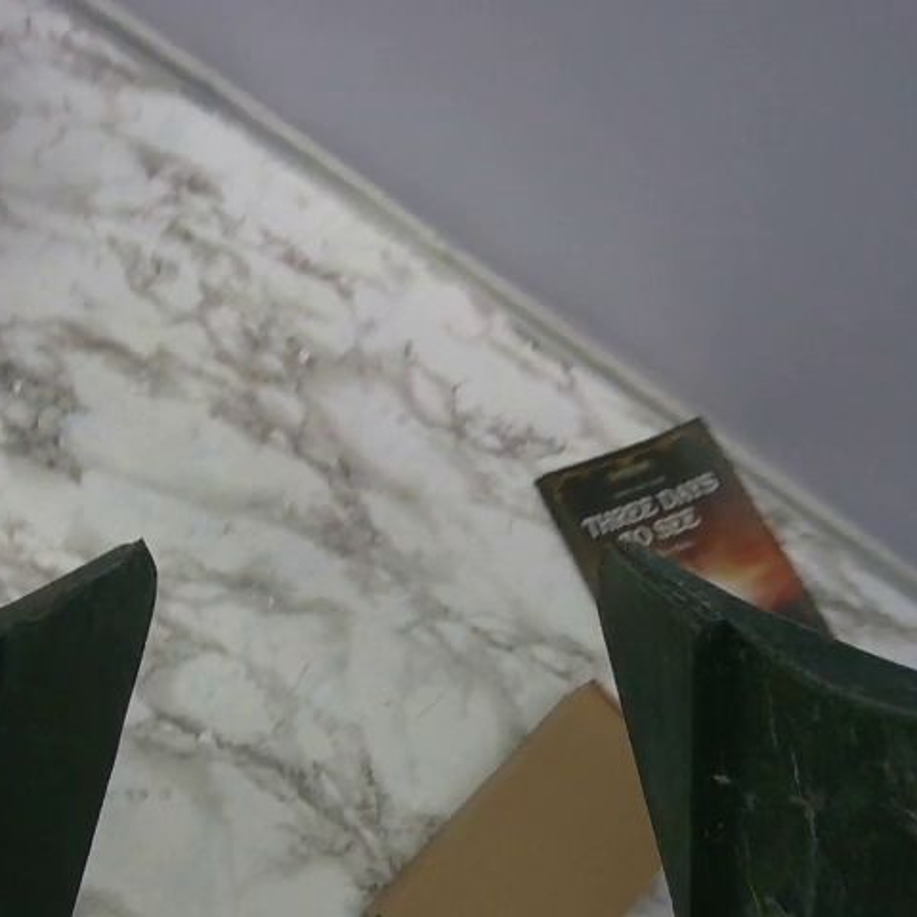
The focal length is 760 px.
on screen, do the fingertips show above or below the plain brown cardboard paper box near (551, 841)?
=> The fingertips appear above the plain brown cardboard paper box near (551, 841) in the frame.
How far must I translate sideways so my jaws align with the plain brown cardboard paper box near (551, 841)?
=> For the plain brown cardboard paper box near (551, 841): 8 cm to the right.
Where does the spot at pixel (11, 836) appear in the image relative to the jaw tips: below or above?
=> The spot at pixel (11, 836) appears below the jaw tips in the image.
